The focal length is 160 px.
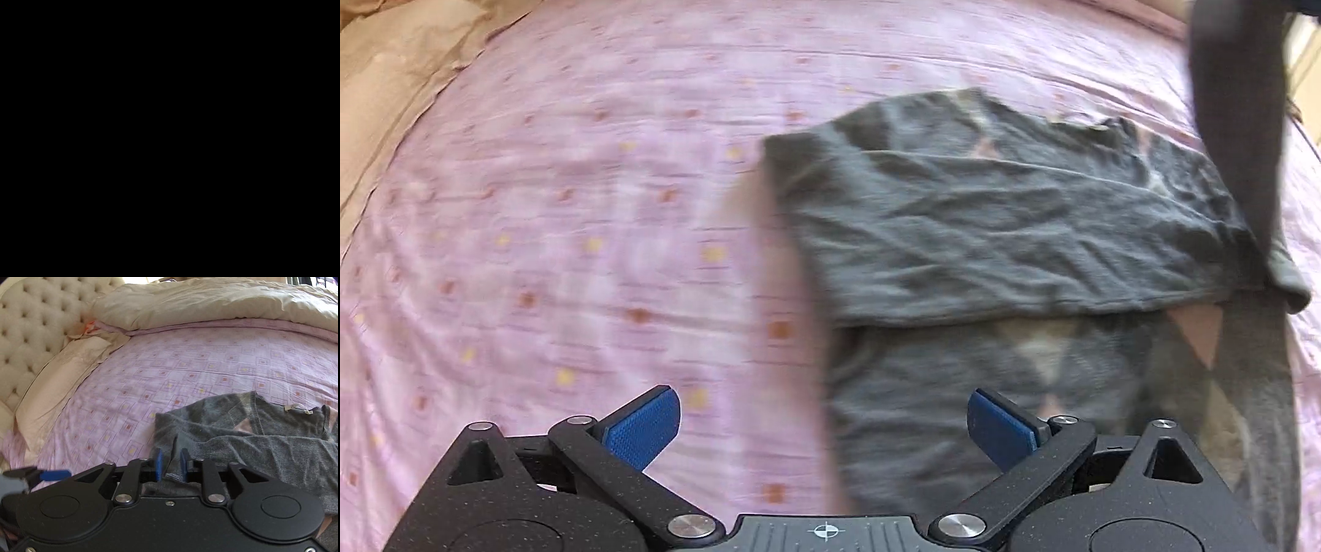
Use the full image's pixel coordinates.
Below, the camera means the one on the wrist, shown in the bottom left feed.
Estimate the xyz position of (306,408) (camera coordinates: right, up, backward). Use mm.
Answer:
(255, 15, -216)

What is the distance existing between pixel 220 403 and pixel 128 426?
19.4 centimetres

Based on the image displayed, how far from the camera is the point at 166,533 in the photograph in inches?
1.60

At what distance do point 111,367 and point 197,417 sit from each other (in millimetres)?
429

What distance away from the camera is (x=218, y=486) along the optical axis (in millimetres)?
65

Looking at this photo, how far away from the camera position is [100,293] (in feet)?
2.742

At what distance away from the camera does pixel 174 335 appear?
1.747 feet

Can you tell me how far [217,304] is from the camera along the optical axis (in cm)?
42.9

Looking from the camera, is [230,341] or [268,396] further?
[230,341]

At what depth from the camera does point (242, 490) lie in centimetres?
6.2

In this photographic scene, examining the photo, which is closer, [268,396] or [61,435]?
[268,396]

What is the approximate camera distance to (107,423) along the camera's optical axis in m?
0.364

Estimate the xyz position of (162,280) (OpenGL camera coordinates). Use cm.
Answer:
(-9.4, 151.9, -127.6)

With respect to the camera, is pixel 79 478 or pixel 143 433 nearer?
pixel 79 478

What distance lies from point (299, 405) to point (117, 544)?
32.5 cm

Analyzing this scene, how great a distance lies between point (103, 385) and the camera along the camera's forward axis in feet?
1.584

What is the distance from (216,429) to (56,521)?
0.241 m

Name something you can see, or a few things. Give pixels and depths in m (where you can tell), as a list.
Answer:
- tufted headboard [31, 319]
- sweater [264, 446]: 0.198 m
- sleeve cuff [174, 446]: 0.240 m
- pillow [63, 378]: 0.535 m
